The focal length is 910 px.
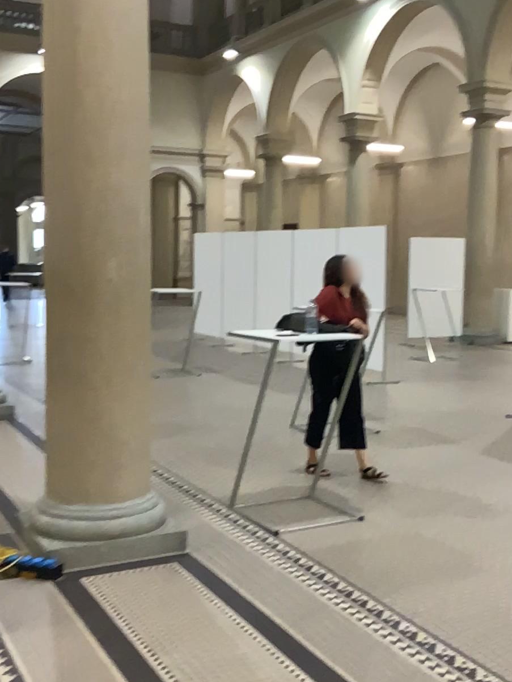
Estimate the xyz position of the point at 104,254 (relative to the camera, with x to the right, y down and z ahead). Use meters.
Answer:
(-0.75, -0.43, 4.53)

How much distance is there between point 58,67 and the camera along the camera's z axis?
14.7 ft

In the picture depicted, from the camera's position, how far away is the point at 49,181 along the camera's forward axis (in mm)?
4524

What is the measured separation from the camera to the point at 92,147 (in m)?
4.48

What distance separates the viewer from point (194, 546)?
4.75 m

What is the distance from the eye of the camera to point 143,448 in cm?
474

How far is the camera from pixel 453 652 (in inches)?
139

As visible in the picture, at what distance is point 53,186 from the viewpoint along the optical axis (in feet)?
14.8

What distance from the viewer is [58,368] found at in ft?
15.2

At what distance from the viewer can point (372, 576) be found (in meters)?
4.37

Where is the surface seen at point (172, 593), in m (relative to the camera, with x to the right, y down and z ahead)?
(-0.37, 1.14, 4.12)

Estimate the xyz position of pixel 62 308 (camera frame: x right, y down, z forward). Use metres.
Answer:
(-0.96, -0.16, 4.57)
